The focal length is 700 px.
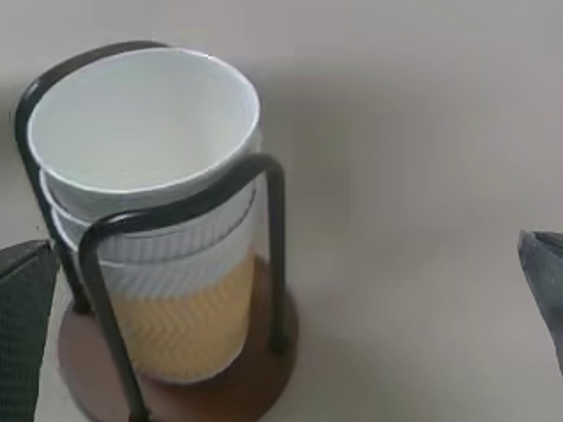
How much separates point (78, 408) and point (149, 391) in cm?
3.1

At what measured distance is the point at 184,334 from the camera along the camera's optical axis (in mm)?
243

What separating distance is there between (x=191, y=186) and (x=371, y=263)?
0.501ft

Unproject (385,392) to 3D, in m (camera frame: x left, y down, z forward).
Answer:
(-0.041, 0.072, 0.283)

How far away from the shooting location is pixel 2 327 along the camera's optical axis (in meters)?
0.077

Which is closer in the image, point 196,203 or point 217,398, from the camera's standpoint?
point 196,203

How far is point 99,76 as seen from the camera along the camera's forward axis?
22.8 cm

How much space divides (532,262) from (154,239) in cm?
12.2

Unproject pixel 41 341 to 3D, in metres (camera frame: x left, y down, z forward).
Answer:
(0.032, 0.018, 0.093)

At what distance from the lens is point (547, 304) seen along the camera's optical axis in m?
0.099

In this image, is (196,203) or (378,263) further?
(378,263)

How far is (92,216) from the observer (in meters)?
0.201

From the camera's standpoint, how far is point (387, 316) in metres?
0.307

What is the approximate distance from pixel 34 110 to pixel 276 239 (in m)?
0.096

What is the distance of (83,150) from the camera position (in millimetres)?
220

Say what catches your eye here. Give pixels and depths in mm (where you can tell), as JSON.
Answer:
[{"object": "wire cup holder", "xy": [173, 384]}, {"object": "paper cups", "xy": [143, 198], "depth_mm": 192}]

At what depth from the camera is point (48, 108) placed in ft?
0.716

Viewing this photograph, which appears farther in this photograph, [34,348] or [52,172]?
[52,172]
